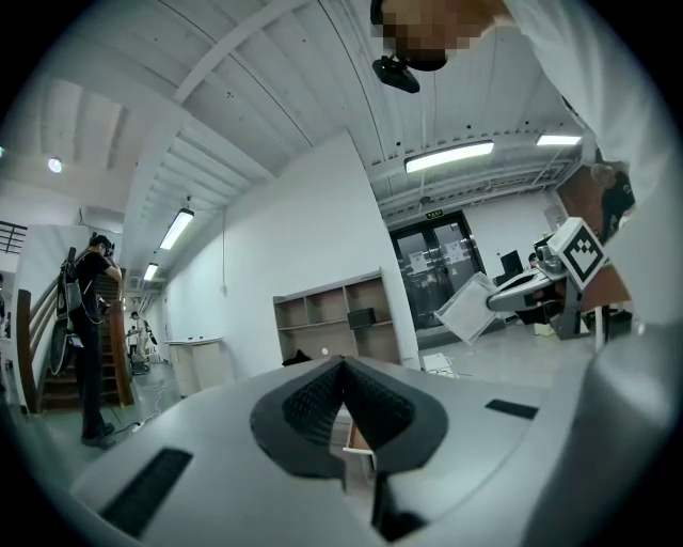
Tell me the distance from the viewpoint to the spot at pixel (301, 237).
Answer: About 141 cm
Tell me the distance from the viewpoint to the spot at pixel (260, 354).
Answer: About 145 cm
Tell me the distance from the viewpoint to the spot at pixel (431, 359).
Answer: About 188 cm
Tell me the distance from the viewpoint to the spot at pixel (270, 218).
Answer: About 162 cm
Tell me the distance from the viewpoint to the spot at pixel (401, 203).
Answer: About 278 cm
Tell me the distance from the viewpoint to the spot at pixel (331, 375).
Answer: About 9 cm
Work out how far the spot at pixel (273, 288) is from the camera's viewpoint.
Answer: About 147 cm
